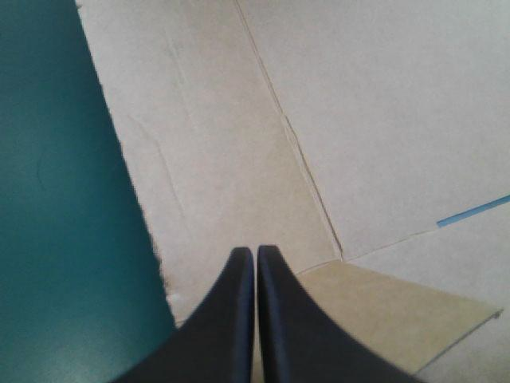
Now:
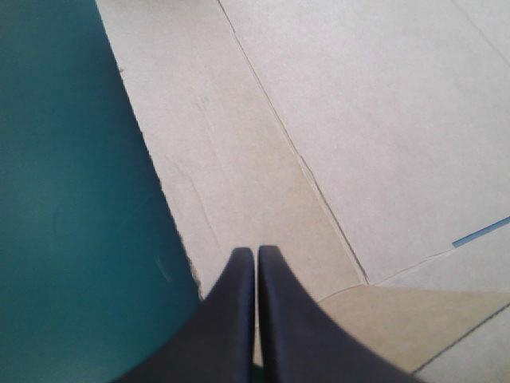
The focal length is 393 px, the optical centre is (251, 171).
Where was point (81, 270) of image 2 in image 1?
[69, 219]
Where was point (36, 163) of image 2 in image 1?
[17, 109]
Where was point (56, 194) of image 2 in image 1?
[39, 140]
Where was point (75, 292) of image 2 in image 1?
[63, 240]
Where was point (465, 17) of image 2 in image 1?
out of view
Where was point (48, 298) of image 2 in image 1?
[35, 247]
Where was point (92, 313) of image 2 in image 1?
[81, 261]
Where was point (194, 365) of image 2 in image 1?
on the gripper
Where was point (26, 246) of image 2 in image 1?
[10, 194]
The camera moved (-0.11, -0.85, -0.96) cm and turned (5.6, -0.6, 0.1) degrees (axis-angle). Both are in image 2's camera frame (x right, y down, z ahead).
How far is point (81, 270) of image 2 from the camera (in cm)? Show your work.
Same point in image 1: (69, 219)
Lens distortion: small
Without the rotation = (69, 219) rotated by (-5.6, 0.6, -0.1) degrees = (71, 259)
Parallax in y = 259 − 270 = -11 px
Pixels from centre = 259 − 171 = 88 px
Depth = (focal length × move down − pixels from centre × move ahead) / parallax = (393 × (-0.85) − 88 × (-0.96)) / (-11) = (-334.05 − (-84.48)) / (-11) = -249.57 / (-11) = 22.7 cm
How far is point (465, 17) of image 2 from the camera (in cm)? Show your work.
Same point in image 1: out of view, so can't triangulate
Estimated depth ≈ 28.1 cm
